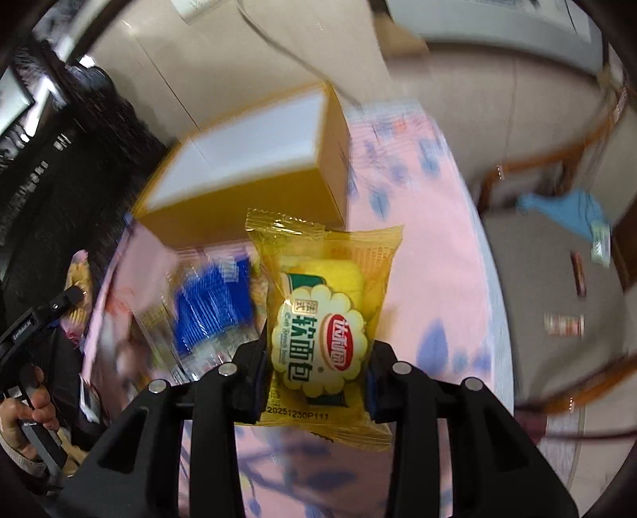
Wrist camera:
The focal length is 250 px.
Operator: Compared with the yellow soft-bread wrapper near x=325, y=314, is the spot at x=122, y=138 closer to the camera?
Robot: No
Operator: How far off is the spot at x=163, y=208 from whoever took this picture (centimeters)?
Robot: Roughly 29.5 cm
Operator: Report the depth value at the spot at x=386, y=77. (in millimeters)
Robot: Roughly 395 mm
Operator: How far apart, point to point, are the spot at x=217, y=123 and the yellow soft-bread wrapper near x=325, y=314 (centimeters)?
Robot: Roughly 47.2 cm
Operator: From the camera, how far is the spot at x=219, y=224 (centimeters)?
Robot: Roughly 31.8 cm
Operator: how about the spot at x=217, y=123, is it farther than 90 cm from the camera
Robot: No
